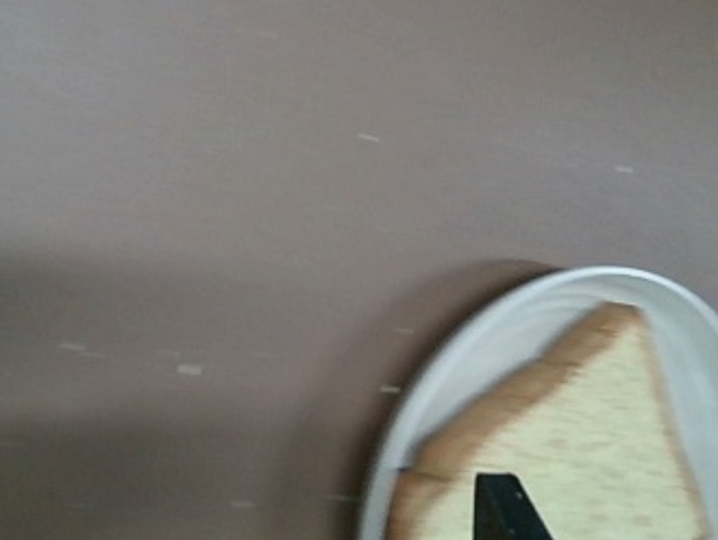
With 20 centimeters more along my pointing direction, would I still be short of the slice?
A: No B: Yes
A
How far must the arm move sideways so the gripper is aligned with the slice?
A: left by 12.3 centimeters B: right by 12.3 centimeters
B
